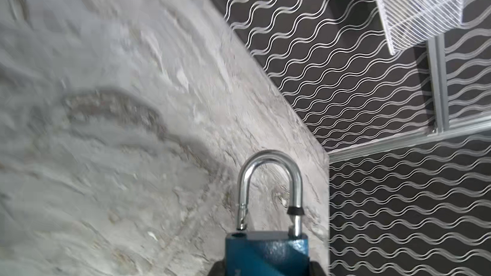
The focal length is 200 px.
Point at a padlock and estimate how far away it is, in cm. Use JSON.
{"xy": [266, 256], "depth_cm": 8.4}
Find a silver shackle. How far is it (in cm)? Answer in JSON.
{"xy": [276, 157], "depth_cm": 10.0}
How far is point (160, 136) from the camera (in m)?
0.308
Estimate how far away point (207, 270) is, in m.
0.327
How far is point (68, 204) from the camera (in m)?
0.215
